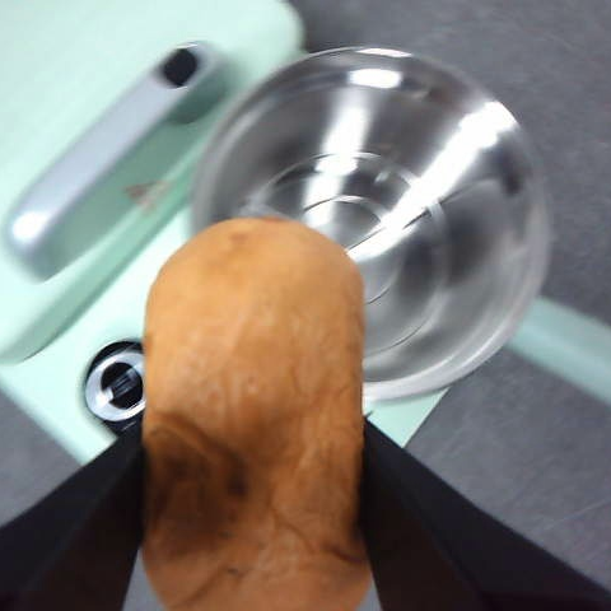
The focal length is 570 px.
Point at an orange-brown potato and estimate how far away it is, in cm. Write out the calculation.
Location: (252, 409)
Edge pixels: (144, 415), (361, 413)
Apparent size = sqrt((361 - 144)**2 + (415 - 413)**2) = 217 px
Physical size ~ 4.2 cm
Distance from the camera = focal length * physical size / apparent size = 570 * 4.2 / 217 = 11.0 cm
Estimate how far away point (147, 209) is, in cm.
30.0
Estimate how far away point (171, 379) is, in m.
0.106
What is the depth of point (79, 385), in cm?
30.9
